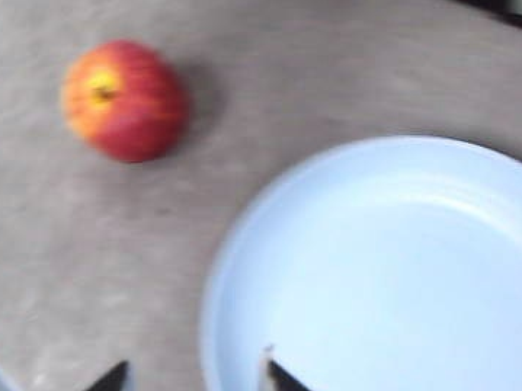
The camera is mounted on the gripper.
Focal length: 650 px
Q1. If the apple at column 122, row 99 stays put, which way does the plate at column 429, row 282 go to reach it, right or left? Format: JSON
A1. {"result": "left"}

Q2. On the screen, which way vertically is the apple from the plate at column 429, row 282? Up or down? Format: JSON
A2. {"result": "up"}

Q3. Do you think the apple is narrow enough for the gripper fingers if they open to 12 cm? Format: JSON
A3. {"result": true}

